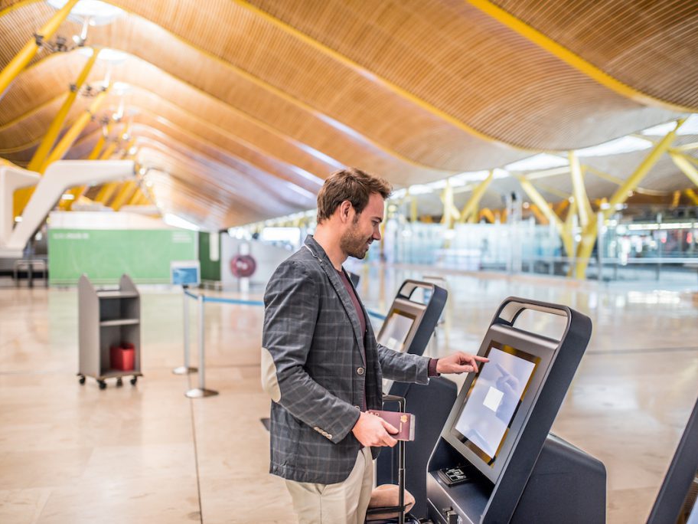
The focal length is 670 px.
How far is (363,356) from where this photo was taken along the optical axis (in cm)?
212

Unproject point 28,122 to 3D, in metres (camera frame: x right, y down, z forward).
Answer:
(-18.08, -7.85, 38.34)

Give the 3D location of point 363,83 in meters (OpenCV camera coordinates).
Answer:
(0.56, -7.05, 26.57)

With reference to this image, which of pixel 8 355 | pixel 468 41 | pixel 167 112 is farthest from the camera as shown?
pixel 167 112

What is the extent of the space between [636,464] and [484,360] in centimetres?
306

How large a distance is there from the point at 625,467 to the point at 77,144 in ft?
167

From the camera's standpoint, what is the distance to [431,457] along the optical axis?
243 cm

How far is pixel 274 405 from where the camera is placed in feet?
7.11

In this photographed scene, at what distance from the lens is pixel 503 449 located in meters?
2.04

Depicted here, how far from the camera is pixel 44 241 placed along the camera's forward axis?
122 feet

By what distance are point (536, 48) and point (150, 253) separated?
13.4 metres

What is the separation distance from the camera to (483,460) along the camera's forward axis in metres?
2.18

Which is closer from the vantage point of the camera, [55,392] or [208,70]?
[55,392]

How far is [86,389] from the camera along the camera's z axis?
738 cm

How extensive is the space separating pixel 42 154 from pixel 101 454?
2959 centimetres

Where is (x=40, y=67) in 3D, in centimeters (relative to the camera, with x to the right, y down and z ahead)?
(-1455, -914, 3199)

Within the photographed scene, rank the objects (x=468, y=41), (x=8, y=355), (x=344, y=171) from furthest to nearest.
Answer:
(x=468, y=41)
(x=8, y=355)
(x=344, y=171)

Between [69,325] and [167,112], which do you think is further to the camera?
[167,112]

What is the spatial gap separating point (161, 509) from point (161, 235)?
736 inches

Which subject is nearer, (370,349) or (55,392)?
(370,349)

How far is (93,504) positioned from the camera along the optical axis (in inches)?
162

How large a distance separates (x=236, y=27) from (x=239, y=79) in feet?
21.8

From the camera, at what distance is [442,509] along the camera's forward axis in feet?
7.53
